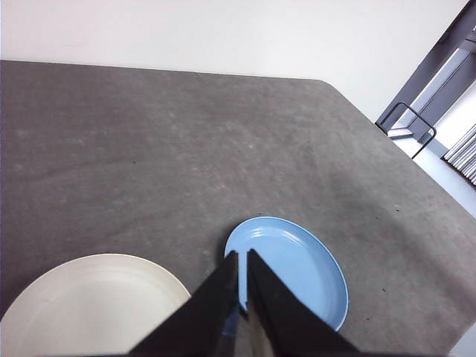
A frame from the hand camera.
The TCP, moving up or down in the tool frame to center on the white plate at (97, 304), needs to go 199 mm down.
In the gripper's forward direction, the gap from the tips to the blue plate at (296, 256) measures 367 mm.
Aligning the TCP with the blue plate at (296, 256) requires a shift to the right.
Only counting the approach direction, the white plate at (97, 304) is forward of the fingertip plane by 207 mm.
